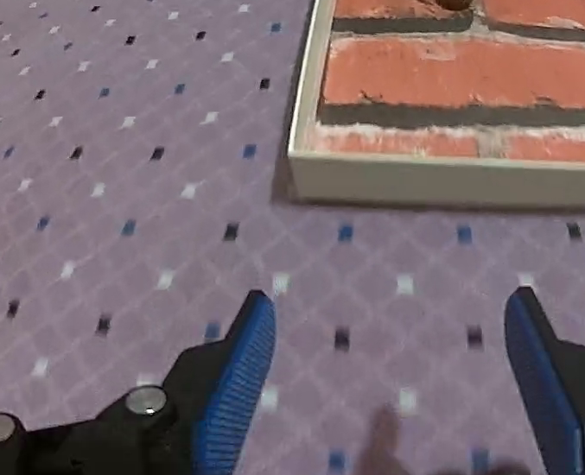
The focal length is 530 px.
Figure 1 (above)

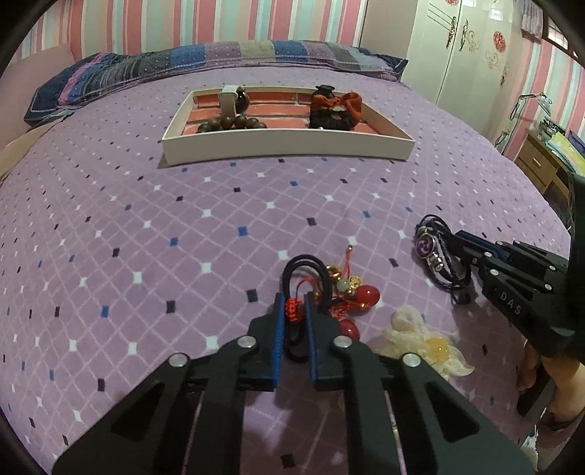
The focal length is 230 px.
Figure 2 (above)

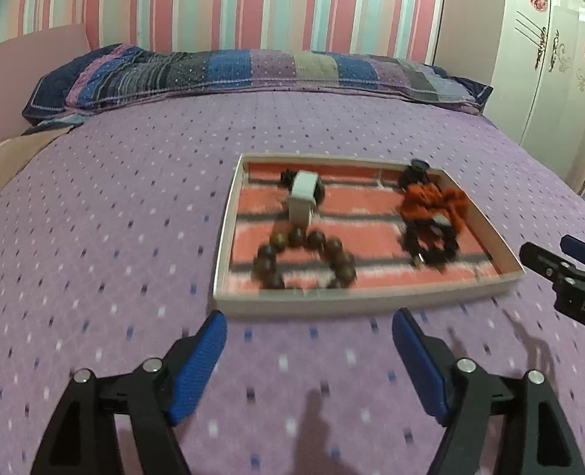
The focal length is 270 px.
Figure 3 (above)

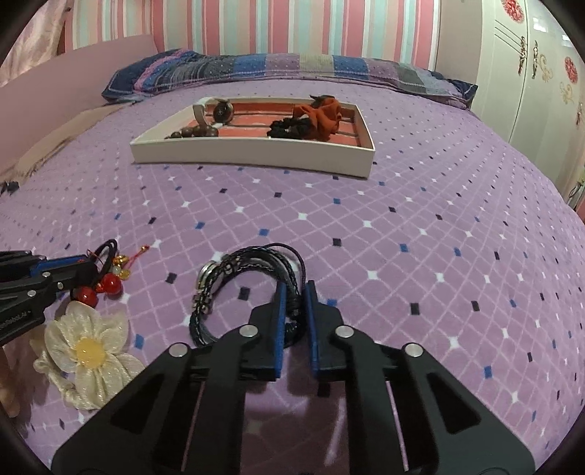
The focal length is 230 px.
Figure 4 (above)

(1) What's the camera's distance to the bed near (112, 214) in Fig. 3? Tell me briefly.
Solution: Roughly 312 mm from the viewpoint.
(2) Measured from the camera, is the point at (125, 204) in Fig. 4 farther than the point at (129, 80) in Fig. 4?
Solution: nope
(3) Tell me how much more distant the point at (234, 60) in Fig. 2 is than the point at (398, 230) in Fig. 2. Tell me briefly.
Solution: Around 566 mm, I think.
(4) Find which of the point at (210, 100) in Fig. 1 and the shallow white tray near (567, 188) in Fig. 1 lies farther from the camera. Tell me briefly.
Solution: The point at (210, 100) in Fig. 1, by depth.
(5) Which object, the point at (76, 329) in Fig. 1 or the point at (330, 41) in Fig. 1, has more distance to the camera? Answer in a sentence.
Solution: The point at (330, 41) in Fig. 1 is deeper.
